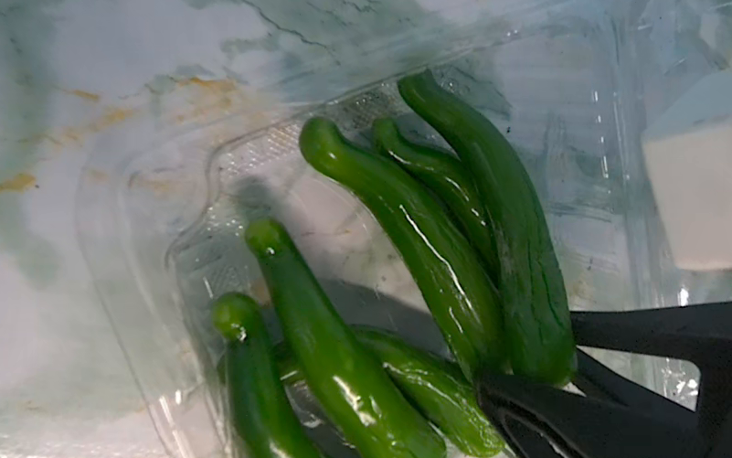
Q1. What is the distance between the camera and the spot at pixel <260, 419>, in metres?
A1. about 0.173 m

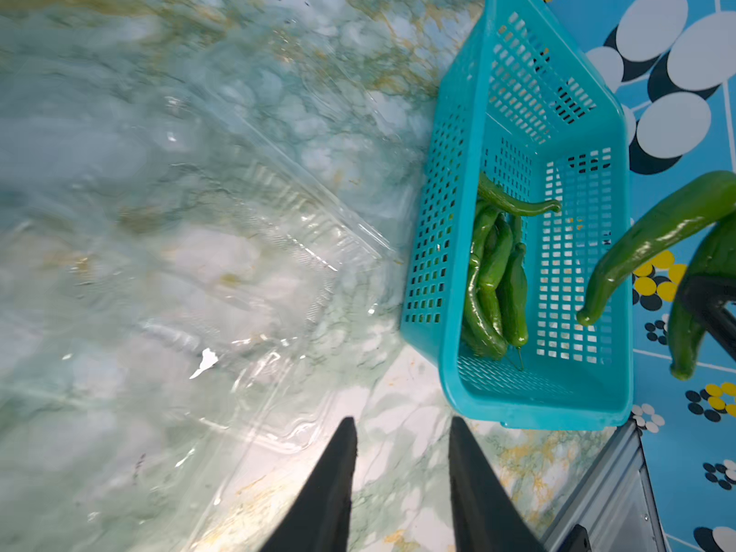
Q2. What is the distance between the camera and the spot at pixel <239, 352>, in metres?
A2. about 0.222 m

